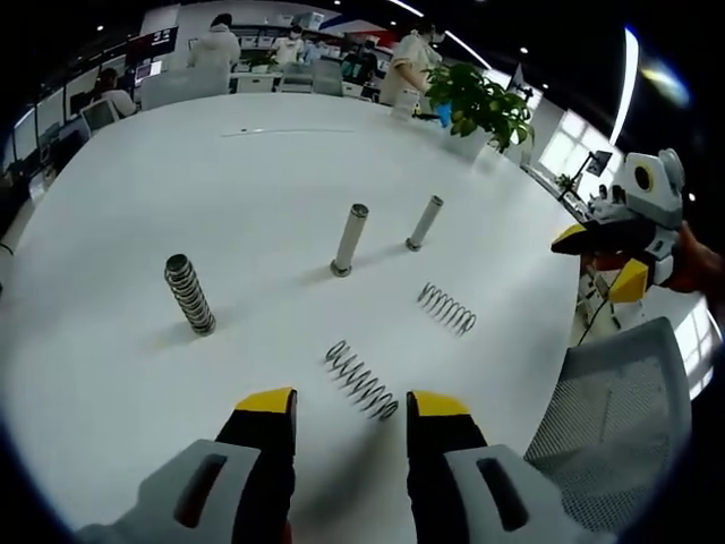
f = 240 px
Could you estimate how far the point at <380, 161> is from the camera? Approximately 14.6 in.
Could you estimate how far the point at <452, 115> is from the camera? Approximately 21.6 in.
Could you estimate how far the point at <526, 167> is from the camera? Approximately 92.4 in.
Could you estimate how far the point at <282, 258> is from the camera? Approximately 7.1 in.
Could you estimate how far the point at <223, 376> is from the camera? Approximately 4.5 in.
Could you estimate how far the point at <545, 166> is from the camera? Approximately 135.5 in.
